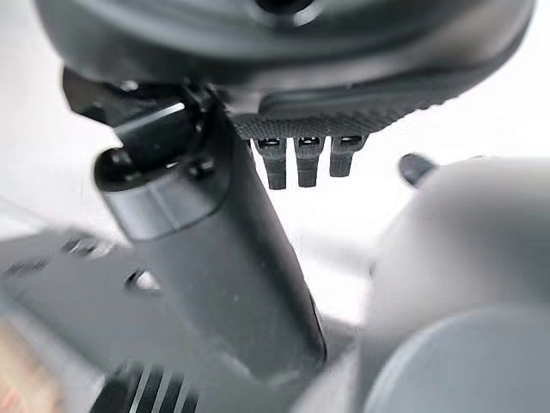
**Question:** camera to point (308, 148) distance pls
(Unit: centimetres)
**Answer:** 12.2

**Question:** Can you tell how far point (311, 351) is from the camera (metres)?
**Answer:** 0.123

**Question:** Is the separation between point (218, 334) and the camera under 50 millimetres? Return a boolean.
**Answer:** False

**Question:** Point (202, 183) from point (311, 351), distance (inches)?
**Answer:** 4.0

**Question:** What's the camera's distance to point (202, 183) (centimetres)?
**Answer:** 6.4

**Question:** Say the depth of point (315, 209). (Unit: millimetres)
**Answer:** 614

